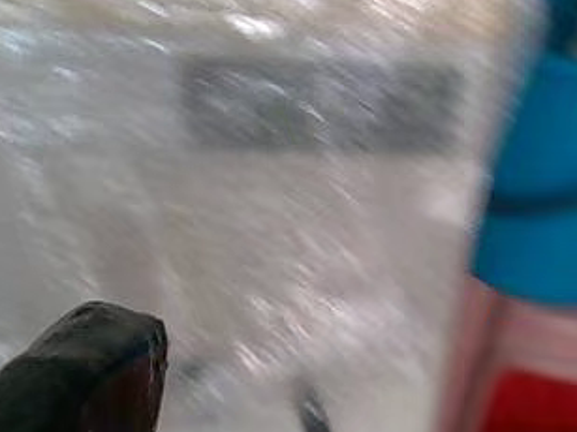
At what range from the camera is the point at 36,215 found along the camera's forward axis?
43.1 centimetres

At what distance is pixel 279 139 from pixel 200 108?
0.146ft

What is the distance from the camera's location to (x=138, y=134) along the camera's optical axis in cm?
41.3

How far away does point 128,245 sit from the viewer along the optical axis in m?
0.43

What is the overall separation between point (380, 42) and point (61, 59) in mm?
163

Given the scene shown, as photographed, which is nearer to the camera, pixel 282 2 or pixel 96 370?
pixel 96 370

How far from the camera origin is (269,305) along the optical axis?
1.475 ft

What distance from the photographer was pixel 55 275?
443 mm

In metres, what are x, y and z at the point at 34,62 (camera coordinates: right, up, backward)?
(-0.128, 0.077, -0.403)

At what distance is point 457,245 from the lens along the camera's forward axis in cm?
43.9

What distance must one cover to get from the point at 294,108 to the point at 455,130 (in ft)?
0.29

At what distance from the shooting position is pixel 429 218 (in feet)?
1.42

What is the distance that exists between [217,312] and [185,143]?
0.10 metres

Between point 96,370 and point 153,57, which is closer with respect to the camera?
point 96,370

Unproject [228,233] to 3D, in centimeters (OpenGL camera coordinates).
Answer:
(-3.4, -1.0, -43.4)

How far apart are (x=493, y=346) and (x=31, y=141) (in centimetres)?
53.8

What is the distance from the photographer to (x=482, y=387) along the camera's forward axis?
79.4 cm

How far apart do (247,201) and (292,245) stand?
0.119ft

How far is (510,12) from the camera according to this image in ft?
1.28

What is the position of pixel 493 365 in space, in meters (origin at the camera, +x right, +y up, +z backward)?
(0.219, -0.159, -0.786)
